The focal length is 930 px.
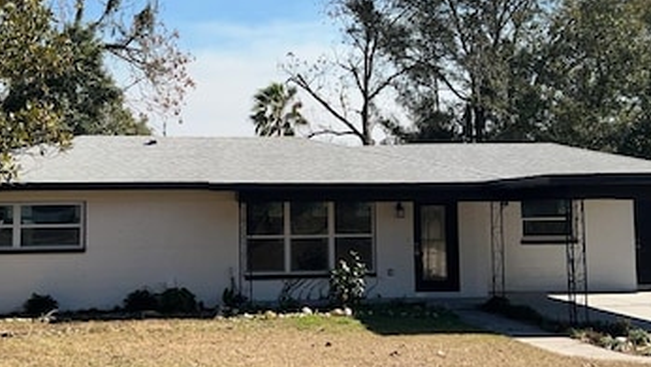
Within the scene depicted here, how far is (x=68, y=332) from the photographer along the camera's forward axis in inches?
559

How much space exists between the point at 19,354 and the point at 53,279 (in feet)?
16.8

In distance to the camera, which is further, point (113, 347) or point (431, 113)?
point (431, 113)

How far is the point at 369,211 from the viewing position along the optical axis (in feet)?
60.5

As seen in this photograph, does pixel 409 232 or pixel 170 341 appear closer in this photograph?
pixel 170 341

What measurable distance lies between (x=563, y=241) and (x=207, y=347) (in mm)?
9651

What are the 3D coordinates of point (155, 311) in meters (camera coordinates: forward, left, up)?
(16.54, 3.01, -2.26)

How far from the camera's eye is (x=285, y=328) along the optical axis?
1449cm

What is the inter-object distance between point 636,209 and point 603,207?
92 cm

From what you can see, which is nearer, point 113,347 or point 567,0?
point 113,347

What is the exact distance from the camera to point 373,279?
18194mm

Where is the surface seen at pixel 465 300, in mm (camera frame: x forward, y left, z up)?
(18439, -2692, -2239)

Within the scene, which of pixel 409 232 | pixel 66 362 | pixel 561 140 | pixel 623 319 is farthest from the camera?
pixel 561 140

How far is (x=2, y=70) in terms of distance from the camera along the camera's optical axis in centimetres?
1154

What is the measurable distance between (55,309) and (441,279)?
740cm

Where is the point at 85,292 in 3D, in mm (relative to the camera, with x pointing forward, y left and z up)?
(17020, 4389, -1995)

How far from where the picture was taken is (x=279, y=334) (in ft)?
45.6

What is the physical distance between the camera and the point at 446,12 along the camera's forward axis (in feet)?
132

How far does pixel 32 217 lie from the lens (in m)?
16.9

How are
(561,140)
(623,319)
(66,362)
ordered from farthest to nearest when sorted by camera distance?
(561,140), (623,319), (66,362)

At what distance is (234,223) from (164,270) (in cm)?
157

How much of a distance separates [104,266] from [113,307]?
0.77 metres

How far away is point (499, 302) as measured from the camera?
1711cm
